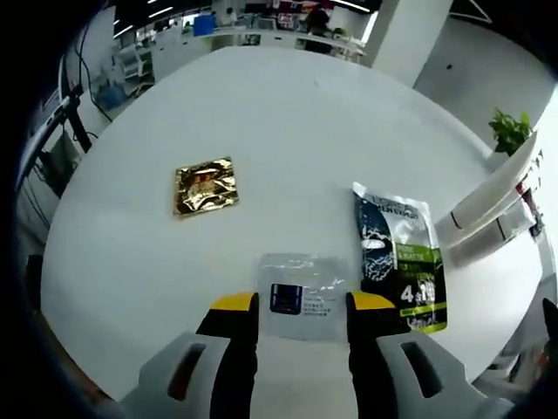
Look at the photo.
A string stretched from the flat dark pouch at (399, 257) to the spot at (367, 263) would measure 1.5 inches.
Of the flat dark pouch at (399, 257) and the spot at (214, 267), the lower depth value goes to the spot at (214, 267).
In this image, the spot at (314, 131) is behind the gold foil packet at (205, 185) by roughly 2.8 inches.
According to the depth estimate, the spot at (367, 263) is 5.7 inches from the camera.
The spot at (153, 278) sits 4.3 inches from the camera.
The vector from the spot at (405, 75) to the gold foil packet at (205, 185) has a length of 114.2 inches.
